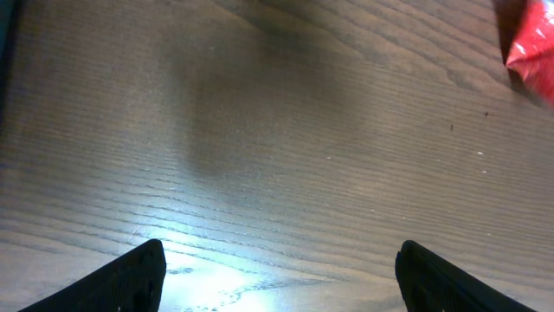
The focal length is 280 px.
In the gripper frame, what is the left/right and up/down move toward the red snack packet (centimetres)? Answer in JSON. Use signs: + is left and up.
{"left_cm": -23.4, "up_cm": 3.8}

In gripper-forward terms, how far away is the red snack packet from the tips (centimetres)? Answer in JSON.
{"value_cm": 20.1}

